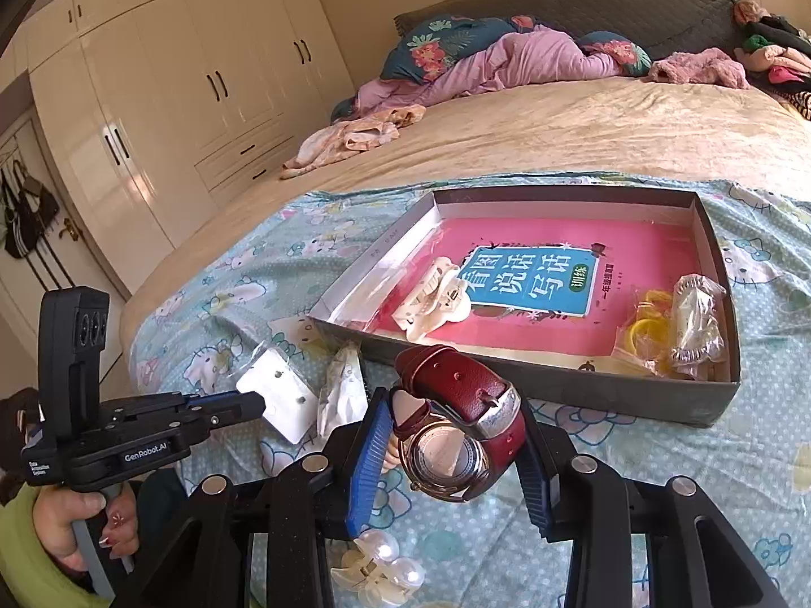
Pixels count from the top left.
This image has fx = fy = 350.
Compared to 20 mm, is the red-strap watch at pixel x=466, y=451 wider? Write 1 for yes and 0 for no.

1

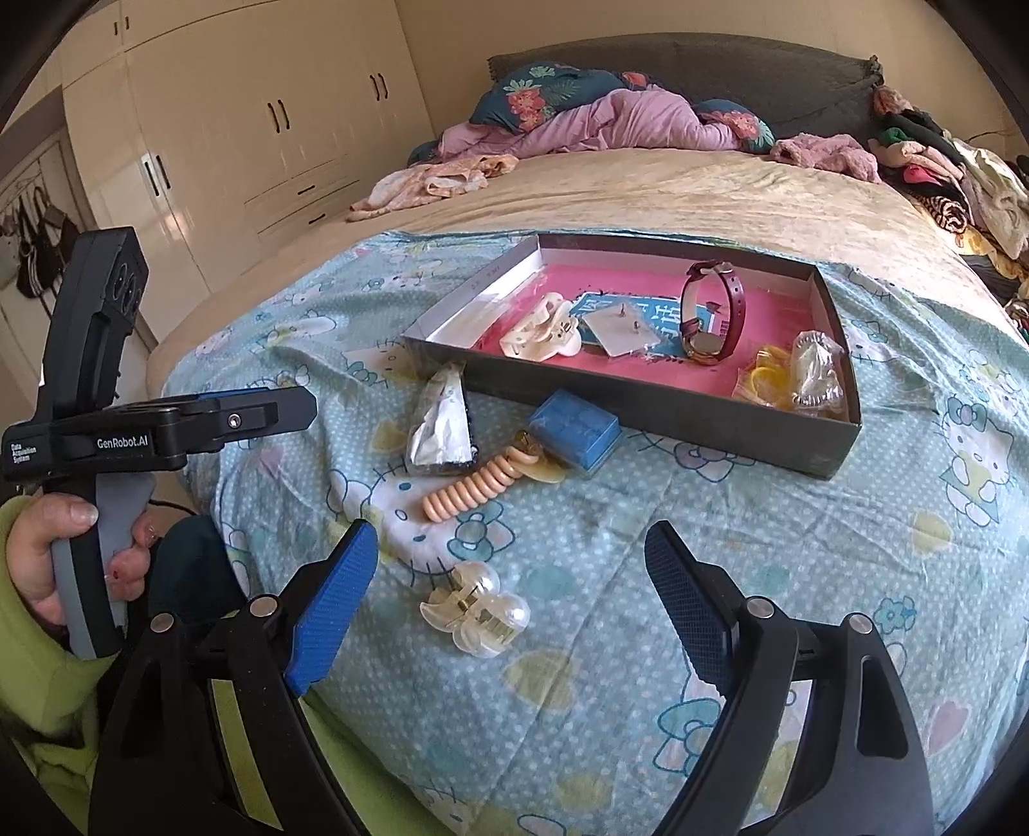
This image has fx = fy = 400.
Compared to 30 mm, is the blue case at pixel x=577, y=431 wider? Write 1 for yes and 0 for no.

1

